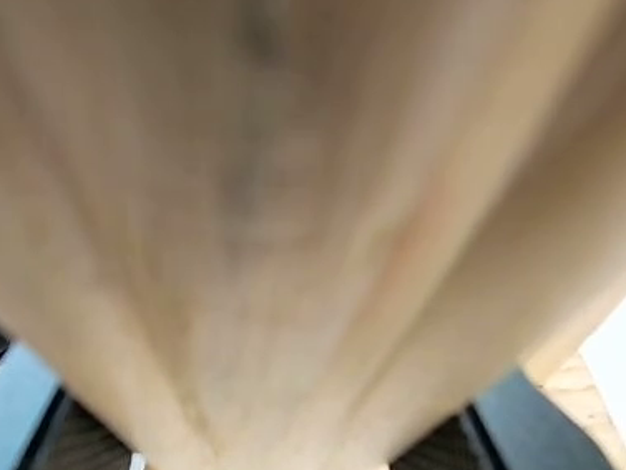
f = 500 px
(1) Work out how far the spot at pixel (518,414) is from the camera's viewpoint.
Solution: 6 centimeters
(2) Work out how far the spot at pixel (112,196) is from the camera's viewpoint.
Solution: 5 centimeters
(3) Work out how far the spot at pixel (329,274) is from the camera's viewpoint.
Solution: 5 centimeters
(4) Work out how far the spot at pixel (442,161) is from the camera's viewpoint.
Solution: 5 centimeters
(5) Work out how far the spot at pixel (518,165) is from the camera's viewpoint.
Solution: 5 centimeters
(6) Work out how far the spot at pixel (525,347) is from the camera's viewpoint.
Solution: 6 centimeters
